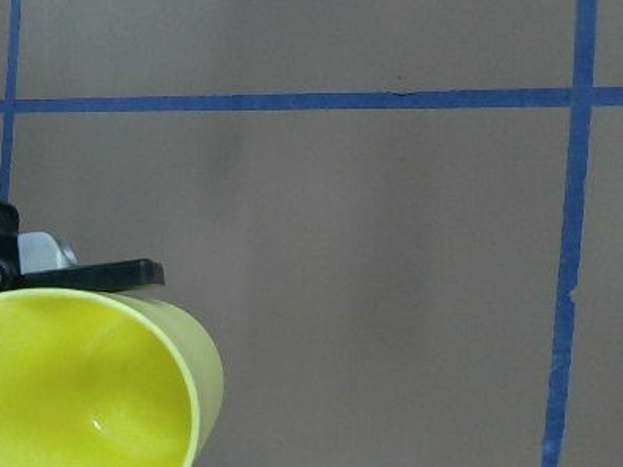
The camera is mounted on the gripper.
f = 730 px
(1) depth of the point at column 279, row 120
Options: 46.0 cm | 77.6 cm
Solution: 46.0 cm
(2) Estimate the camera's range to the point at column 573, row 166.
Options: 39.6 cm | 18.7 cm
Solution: 39.6 cm
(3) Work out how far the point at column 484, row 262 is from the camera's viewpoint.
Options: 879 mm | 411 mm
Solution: 411 mm
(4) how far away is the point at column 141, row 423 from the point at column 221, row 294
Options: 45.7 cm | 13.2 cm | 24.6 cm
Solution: 24.6 cm
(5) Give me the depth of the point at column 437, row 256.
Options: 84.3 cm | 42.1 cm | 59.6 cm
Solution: 42.1 cm
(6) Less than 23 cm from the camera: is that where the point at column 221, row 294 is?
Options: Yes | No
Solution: No
